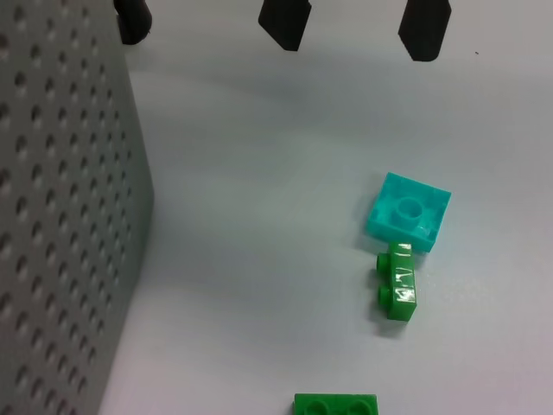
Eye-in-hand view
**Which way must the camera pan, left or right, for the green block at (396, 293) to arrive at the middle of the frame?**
Right.

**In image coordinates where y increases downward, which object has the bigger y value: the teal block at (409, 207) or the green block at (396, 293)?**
The green block.

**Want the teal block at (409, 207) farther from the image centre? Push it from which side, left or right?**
Left.

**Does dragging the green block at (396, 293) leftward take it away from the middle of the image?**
No.

